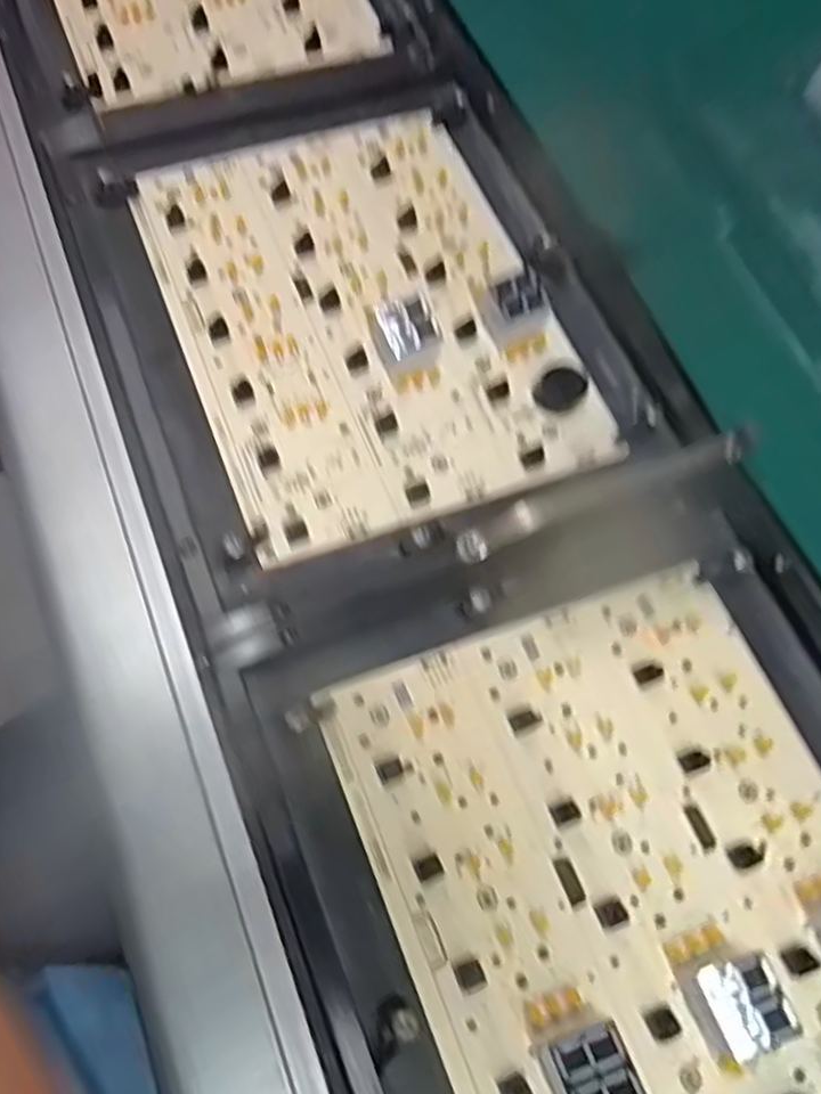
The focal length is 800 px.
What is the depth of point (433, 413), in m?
0.35
